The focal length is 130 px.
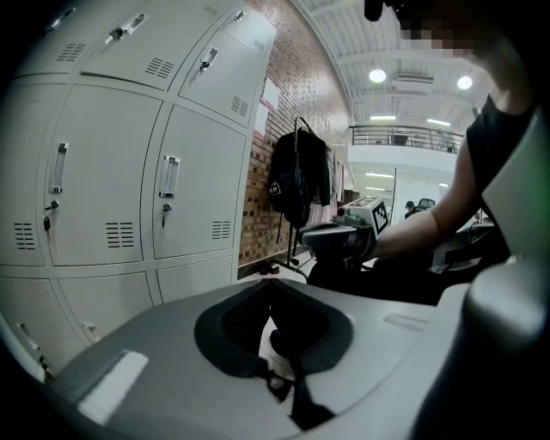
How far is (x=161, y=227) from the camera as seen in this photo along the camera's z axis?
0.929 feet

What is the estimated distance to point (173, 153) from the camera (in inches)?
10.79

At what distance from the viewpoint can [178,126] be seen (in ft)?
0.872

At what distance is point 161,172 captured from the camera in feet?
0.861

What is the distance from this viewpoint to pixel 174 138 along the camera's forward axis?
268 mm

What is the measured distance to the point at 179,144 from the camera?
0.281m

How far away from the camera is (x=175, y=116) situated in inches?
9.90
